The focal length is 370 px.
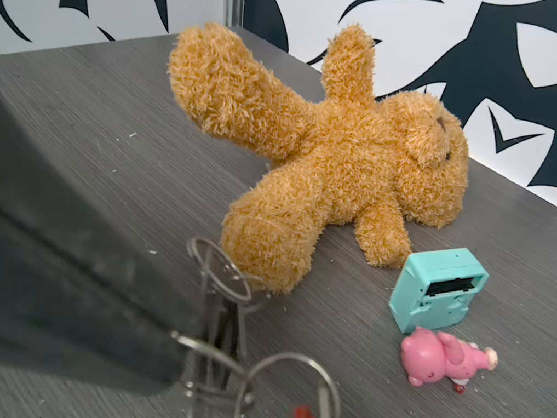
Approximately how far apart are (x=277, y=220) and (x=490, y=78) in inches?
17.99

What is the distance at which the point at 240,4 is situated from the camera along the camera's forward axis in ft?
2.683

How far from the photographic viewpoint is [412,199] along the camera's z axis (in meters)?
0.360

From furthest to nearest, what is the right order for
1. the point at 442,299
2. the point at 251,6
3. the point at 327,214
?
the point at 251,6 → the point at 327,214 → the point at 442,299

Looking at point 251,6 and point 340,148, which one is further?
point 251,6

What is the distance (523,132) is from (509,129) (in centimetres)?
2.0

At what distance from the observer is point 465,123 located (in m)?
0.565

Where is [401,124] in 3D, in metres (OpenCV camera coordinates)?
(0.123, -0.078, 0.359)

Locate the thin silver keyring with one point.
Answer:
[209,351]

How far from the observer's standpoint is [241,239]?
0.809 ft

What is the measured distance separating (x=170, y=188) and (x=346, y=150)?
0.181 metres

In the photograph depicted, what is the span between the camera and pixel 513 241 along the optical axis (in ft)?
1.312

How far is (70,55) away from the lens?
576mm

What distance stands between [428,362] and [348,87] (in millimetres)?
248

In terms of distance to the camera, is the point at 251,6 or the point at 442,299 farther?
the point at 251,6

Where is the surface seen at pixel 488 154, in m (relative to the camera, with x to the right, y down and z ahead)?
(0.334, -0.081, 0.553)

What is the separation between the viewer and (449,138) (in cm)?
35.7

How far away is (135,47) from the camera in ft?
2.062
